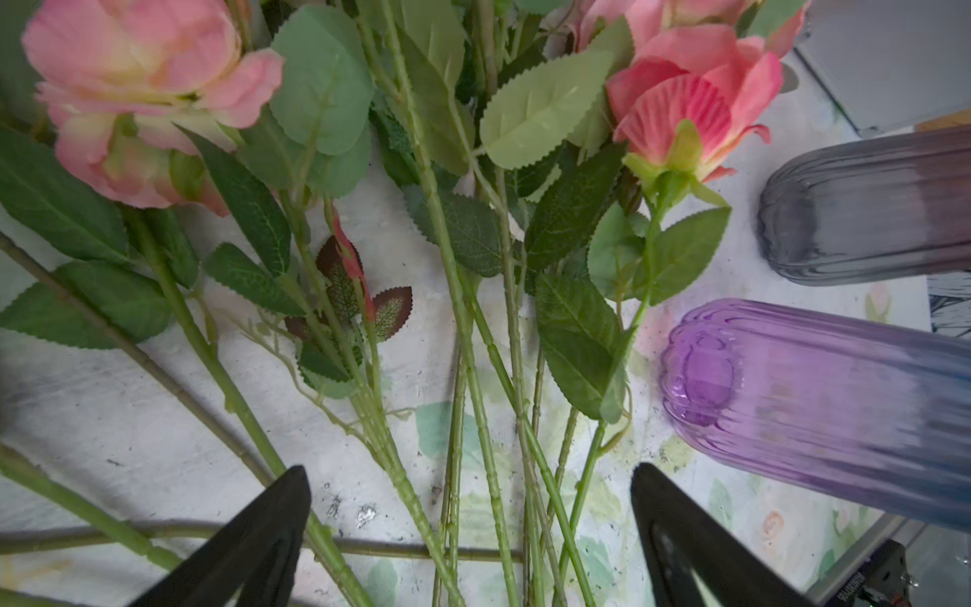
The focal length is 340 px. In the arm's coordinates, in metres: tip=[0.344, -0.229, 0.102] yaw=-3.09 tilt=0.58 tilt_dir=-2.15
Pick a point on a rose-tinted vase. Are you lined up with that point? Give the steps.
Rose-tinted vase: at (827, 403)
Where the gripper would land: (413, 395)
Gap right in the image ≈ 0.192 m
Gap up in the image ≈ -0.003 m
Image right, in the arm's axes = (cos(yaw), sin(yaw)) = (cos(-3.09), sin(-3.09)) = (-0.999, -0.052)
Image up, in the arm's axes = (-sin(yaw), cos(yaw)) = (0.052, -0.999)
Move = gap right · image right + gap up · image up = 0.192 · (-0.999, -0.052) + (-0.003) · (0.052, -0.999) = (-0.192, -0.007) m
Goal = tip + move = (0.344, -0.229) + (-0.192, -0.007) = (0.152, -0.236) m
Distance to move = √((-0.192)² + (-0.007)²) = 0.192 m
Lined up (within 0.02 m)? 0.192 ≥ 0.02, so no
